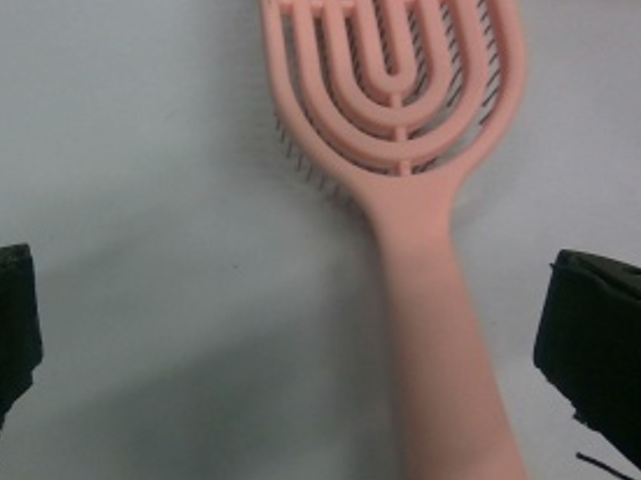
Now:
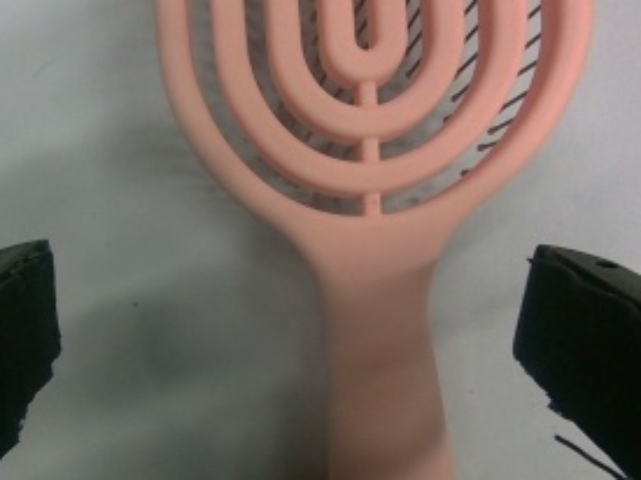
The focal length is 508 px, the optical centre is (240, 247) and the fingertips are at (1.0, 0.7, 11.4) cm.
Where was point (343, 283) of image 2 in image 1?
[391, 220]
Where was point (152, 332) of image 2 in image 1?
[245, 288]
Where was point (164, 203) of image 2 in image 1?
[257, 197]
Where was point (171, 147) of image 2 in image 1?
[264, 161]
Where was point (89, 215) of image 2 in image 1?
[201, 207]
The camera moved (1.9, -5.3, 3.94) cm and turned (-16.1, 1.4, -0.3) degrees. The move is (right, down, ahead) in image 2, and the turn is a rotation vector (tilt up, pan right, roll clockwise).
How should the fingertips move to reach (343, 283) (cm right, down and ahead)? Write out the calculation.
In image 1: (391, 220)
Lens distortion: small
Without the rotation = (391, 220) rotated by (16.1, -1.4, 0.3) degrees = (386, 72)
Shift in y = 72 - 283 = -211 px
Pixels from centre = 72 - 247 = -175 px
Depth = (focal length × move down - pixels from centre × move ahead) / shift = (508 × (-5.3) - (-175) × 3.94) / (-211) = (-2692.4 - (-689.5)) / (-211) = -2002.9 / (-211) = 9.5 cm
Right of the camera = (x - centre x) × depth / focal length = (343 - 240) × 9.5 / 508 = 1.9 cm
Down from the camera = (y - centre y) × depth / focal length = (283 - 247) × 9.5 / 508 = 0.7 cm
Offset = (right, down, depth) - fingertips = (1.9, 0.7, 9.5) - (1.0, 0.7, 11.4) = (0.9, 0.0, -1.9) cm
Between the fingers? yes
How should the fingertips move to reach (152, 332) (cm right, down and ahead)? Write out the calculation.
In image 1: (245, 288)
Lens distortion: small
Without the rotation = (245, 288) rotated by (16.1, -1.4, 0.3) degrees = (233, 144)
Shift in y = 144 - 332 = -188 px
Pixels from centre = 144 - 247 = -103 px
Depth = (focal length × move down - pixels from centre × move ahead) / shift = (508 × (-5.3) - (-103) × 3.94) / (-188) = (-2692.4 - (-405.82)) / (-188) = -2286.58 / (-188) = 12.2 cm
Right of the camera = (x - centre x) × depth / focal length = (152 - 240) × 12.2 / 508 = -2.1 cm
Down from the camera = (y - centre y) × depth / focal length = (332 - 247) × 12.2 / 508 = 2.0 cm
Offset = (right, down, depth) - fingertips = (-2.1, 2.0, 12.2) - (1.0, 0.7, 11.4) = (-3.1, 1.3, 0.8) cm
Between the fingers? maybe
